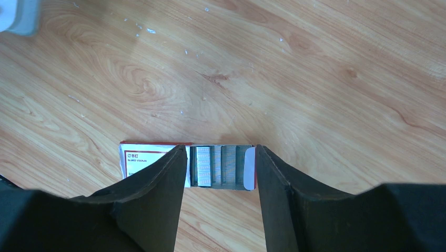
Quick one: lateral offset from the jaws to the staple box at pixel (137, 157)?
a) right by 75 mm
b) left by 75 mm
b
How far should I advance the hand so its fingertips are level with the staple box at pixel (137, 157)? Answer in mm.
26 mm
